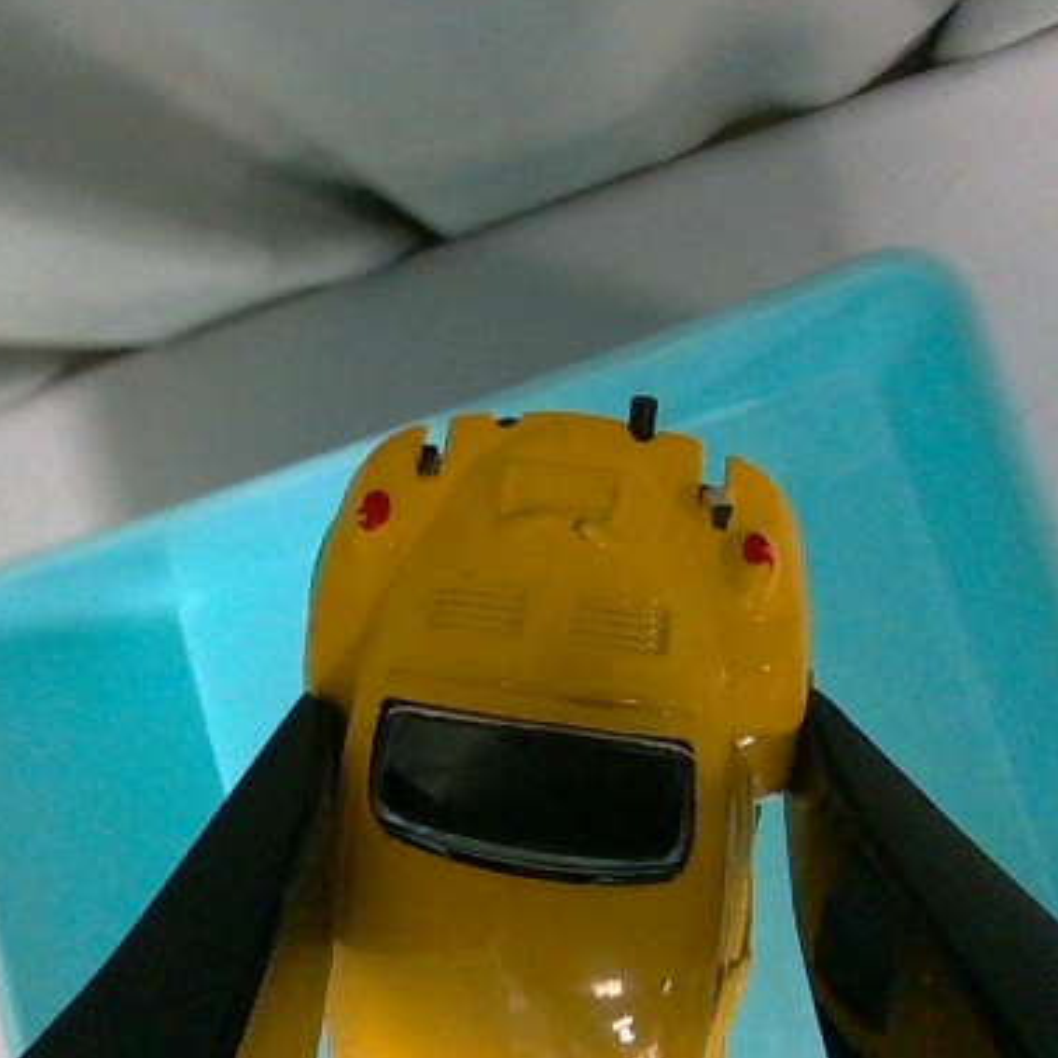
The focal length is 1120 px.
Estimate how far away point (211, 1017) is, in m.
0.064
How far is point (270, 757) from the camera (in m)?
0.085
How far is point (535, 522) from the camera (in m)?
0.088
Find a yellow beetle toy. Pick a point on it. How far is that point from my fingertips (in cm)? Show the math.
Where the fingertips would meet: at (530, 705), depth ~ 10.2 cm
Yellow beetle toy: at (547, 762), depth ~ 8.4 cm
Forward = object depth - fingertip depth = 8.4 - 10.2 = -1.8 cm
Right of the fingertips ~ 0.0 cm
Down from the fingertips ~ 0.1 cm
Distance = sqrt(forward**2 + right**2 + down**2) = sqrt((-1.8)**2 + 0.0**2 + 0.1**2) = 1.8 cm
